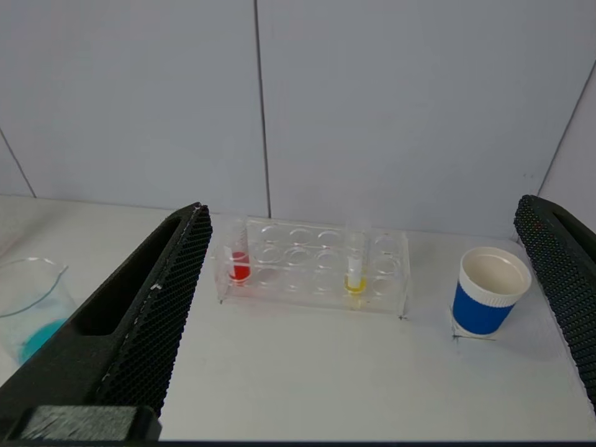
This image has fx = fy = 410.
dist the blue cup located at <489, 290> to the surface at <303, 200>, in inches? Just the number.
12.2
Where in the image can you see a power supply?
no power supply in this image
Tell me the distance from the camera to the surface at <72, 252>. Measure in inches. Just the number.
23.8
